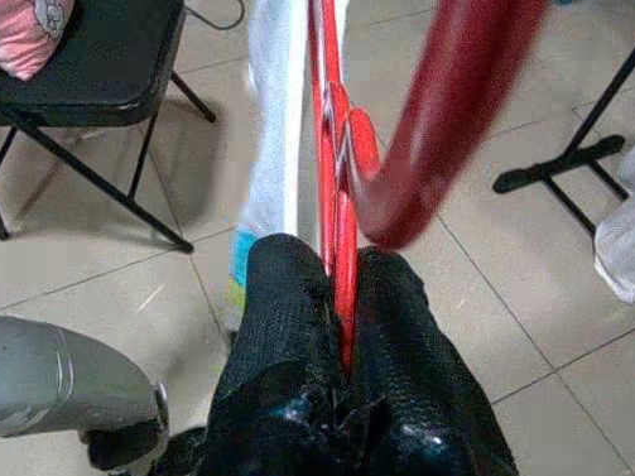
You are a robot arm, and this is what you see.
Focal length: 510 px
range to the point at (522,332) - 100.3 centimetres
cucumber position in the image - cucumber not visible
the point at (374,207) depth from viewpoint - 6.8 centimetres
black folding chair in view - true
